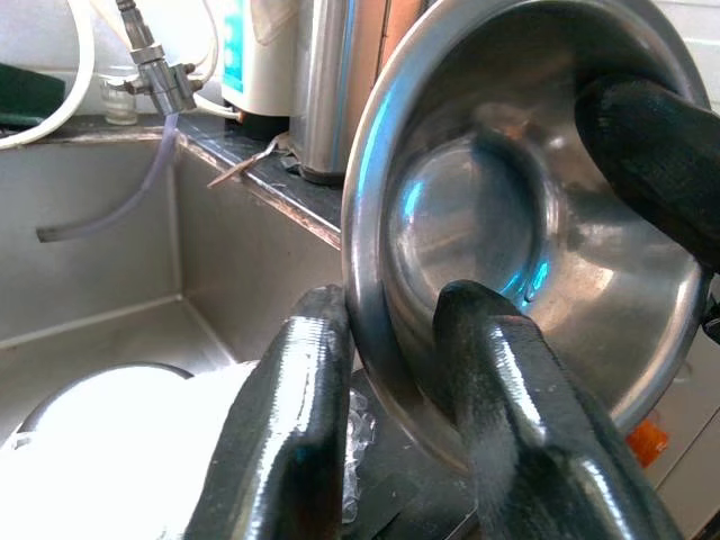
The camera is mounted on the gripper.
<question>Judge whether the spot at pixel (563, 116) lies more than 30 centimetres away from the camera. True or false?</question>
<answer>False.</answer>
